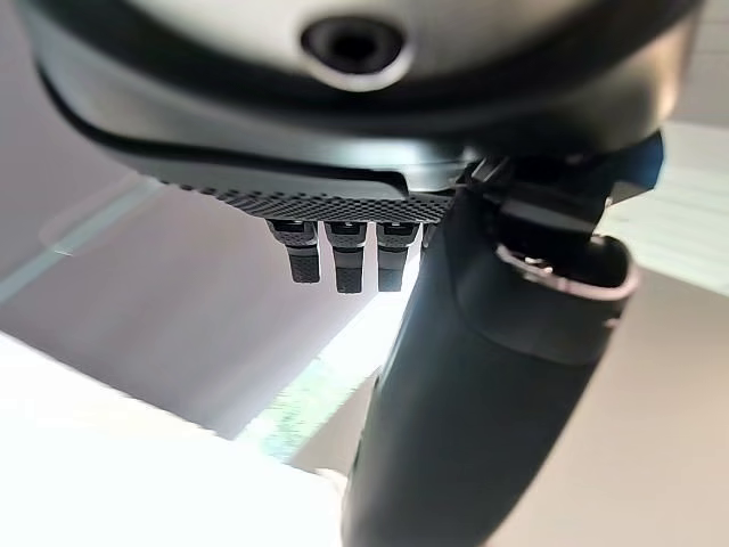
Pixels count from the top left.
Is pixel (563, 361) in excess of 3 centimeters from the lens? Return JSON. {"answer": true}
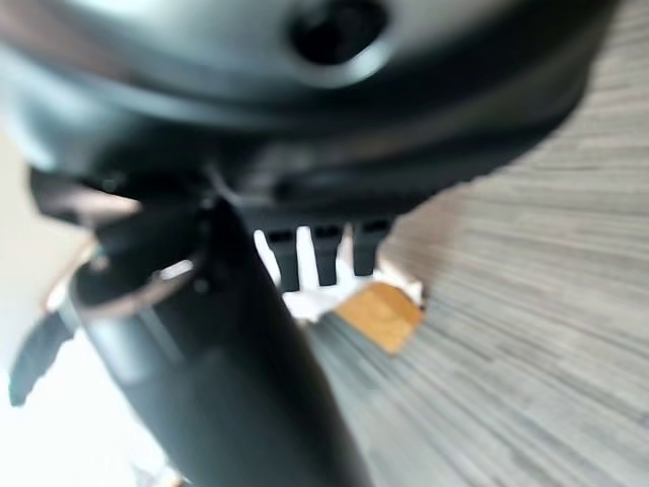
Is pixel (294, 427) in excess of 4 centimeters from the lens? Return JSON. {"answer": true}
